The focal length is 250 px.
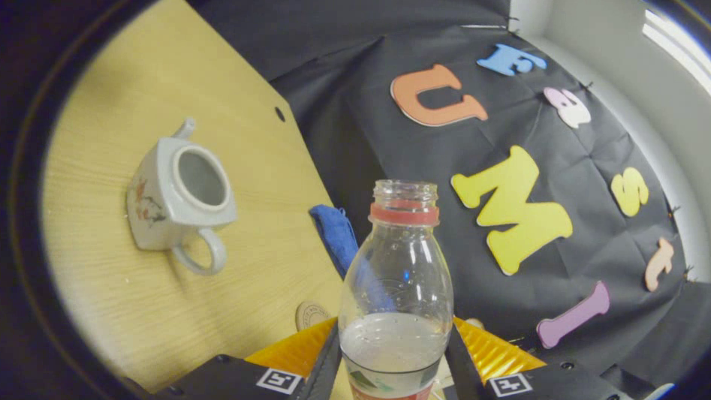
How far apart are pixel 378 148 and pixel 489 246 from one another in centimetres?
48.1

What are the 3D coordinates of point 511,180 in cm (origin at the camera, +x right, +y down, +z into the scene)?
(48.7, -7.8, 64.4)

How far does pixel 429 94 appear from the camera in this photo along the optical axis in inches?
31.61

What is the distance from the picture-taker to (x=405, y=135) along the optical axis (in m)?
0.751

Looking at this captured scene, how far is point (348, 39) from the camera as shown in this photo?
84.2 centimetres

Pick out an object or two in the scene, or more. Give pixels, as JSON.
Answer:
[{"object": "wooden table", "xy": [112, 299]}, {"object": "white teapot", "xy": [179, 193]}]

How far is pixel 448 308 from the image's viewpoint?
0.098 meters

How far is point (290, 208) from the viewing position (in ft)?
1.403

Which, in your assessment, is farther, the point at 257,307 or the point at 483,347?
the point at 257,307

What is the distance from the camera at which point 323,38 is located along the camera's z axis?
0.788 meters

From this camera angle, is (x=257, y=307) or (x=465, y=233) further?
(x=465, y=233)

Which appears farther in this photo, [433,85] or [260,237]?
[433,85]

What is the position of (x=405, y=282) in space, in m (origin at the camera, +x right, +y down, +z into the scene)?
(0.021, 0.041, 0.097)

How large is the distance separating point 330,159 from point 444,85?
21.85 inches

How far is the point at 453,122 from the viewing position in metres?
0.749

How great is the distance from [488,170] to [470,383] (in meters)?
0.744

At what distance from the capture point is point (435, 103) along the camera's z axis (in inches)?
30.91

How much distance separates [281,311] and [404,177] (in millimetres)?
570
